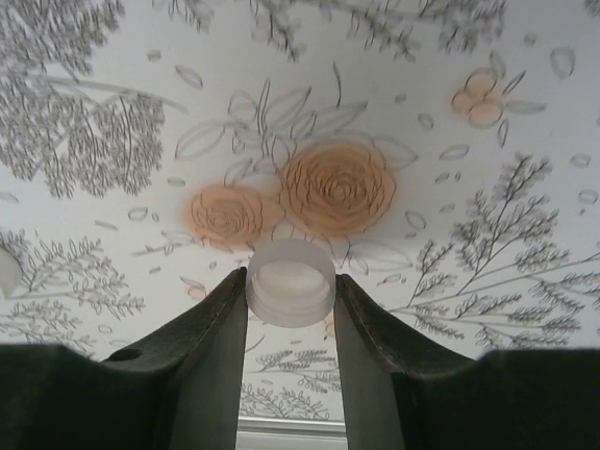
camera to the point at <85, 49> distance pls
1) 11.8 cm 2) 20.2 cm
1) 11.8 cm
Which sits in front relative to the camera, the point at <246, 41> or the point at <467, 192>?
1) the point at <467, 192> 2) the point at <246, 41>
2) the point at <246, 41>
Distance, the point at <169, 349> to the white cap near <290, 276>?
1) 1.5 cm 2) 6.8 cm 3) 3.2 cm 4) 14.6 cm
2) 6.8 cm
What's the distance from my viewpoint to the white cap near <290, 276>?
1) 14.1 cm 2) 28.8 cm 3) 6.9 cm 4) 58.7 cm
1) 14.1 cm
